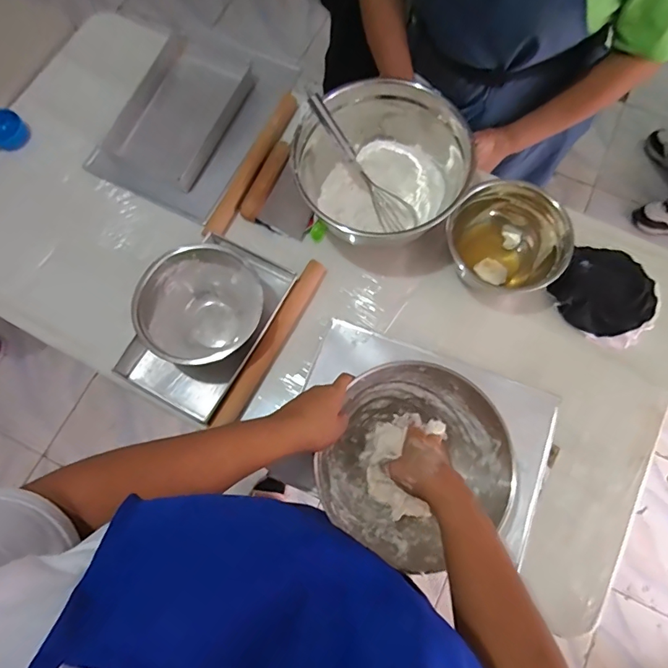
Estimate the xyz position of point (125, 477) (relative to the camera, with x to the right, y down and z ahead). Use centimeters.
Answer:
(-18.5, 12.7, 40.6)

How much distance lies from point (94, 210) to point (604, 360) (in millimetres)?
858

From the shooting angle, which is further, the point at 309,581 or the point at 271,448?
the point at 271,448

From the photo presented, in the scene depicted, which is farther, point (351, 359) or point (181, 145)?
point (181, 145)

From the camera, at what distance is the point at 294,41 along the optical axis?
1.81 metres

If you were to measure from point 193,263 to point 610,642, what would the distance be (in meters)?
1.44

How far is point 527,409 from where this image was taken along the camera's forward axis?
652 mm

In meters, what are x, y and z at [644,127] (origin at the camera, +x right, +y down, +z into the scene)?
(1.105, -0.734, 1.624)

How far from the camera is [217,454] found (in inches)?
17.62

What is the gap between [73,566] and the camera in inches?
9.50

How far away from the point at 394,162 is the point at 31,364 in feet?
4.60

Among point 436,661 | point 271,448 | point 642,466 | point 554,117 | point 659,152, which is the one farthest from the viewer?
point 659,152

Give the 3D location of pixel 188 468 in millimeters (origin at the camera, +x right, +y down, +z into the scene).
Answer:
(-137, 127, 430)

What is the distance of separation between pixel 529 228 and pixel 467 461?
13.45 inches

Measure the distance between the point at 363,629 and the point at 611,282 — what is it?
665 mm

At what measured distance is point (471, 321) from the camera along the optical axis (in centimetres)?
73.8

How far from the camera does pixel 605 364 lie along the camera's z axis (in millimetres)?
673

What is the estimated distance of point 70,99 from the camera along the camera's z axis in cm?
81.0

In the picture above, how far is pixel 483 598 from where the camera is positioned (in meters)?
0.37

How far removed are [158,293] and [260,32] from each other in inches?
63.90

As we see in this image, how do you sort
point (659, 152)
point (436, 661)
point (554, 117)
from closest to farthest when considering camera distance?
point (436, 661), point (554, 117), point (659, 152)

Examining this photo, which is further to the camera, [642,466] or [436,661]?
[642,466]

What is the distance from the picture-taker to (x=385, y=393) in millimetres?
632
